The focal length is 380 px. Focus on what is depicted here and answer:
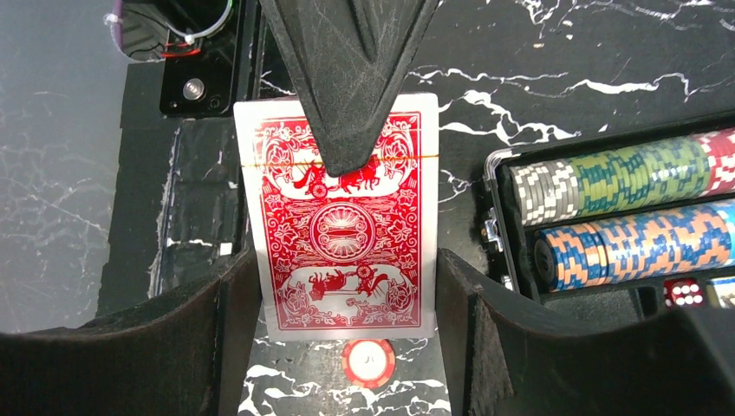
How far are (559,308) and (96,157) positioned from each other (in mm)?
408

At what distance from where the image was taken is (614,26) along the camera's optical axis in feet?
0.944

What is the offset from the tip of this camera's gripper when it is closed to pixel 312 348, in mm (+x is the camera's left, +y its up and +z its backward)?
(34, -86, -136)

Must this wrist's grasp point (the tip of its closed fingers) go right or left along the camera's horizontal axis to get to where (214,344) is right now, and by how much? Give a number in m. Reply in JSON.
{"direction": "left", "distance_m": 0.031}

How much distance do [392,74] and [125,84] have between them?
0.350 metres

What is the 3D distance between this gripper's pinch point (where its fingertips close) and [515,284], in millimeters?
131

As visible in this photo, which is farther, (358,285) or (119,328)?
(358,285)

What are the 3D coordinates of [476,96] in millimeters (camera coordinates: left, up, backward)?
(-86, 91, -296)

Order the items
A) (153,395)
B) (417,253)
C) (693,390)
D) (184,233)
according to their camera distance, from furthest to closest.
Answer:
(184,233) > (417,253) > (153,395) > (693,390)

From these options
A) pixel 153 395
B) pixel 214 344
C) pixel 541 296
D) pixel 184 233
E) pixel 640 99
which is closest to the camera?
pixel 153 395

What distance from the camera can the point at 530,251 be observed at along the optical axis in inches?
9.57

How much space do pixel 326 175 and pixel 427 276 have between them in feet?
0.167

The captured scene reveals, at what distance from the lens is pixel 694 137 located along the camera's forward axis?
227 millimetres

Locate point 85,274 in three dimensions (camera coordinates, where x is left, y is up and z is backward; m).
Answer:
(0.248, -0.055, -0.326)

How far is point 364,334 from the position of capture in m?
0.142

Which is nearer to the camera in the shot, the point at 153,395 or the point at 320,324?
the point at 153,395

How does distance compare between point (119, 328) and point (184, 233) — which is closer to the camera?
point (119, 328)

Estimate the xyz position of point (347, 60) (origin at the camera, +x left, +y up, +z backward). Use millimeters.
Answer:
(6, 43, -105)

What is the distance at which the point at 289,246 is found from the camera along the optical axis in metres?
0.132

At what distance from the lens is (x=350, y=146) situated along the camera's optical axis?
0.112m

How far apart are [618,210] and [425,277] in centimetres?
17.2

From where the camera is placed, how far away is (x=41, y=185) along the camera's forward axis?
350 mm

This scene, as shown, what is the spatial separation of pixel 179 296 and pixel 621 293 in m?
0.269

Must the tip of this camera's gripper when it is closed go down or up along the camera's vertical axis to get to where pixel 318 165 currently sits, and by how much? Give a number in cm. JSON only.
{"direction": "up", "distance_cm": 3.3}

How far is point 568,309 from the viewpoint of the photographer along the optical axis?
250 mm

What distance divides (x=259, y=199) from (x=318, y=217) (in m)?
0.021

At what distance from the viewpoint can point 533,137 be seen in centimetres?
28.4
